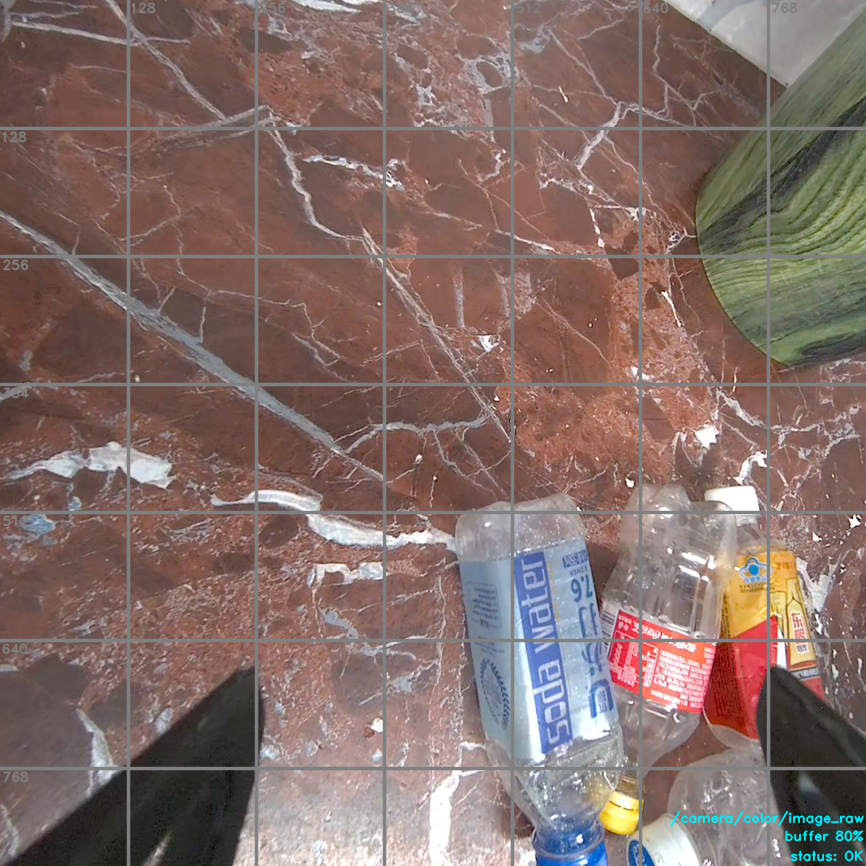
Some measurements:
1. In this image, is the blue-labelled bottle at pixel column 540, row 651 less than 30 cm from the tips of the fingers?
yes
